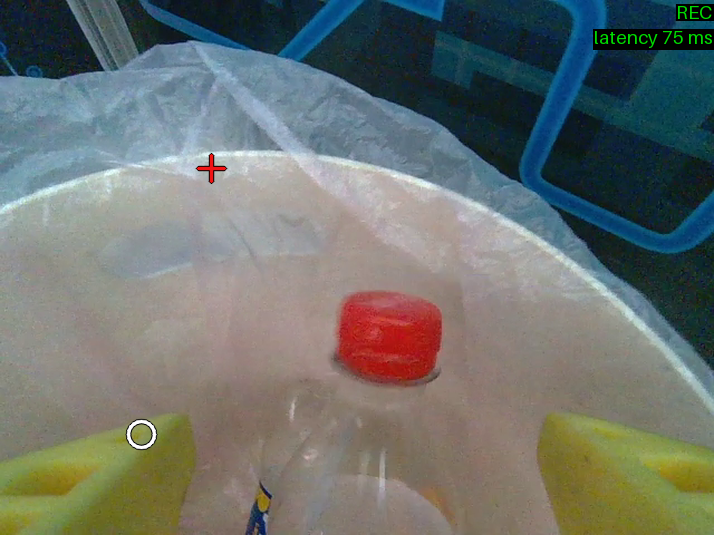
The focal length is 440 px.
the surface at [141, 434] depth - 7.9 centimeters
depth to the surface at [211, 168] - 13.4 centimeters
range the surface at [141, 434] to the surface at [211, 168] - 8.3 centimeters
